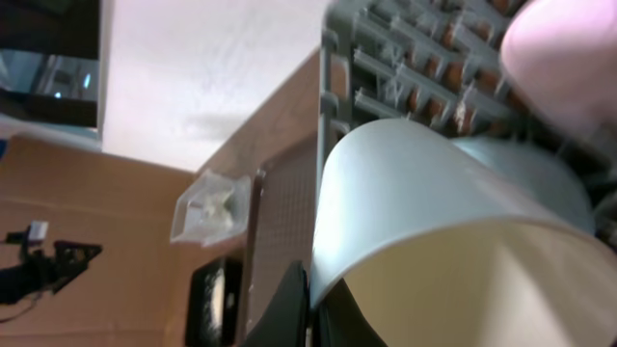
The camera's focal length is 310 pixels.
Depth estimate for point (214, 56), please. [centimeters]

66.3

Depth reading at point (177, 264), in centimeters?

119.4

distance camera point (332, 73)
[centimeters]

39.2

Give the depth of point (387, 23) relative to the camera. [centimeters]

40.9

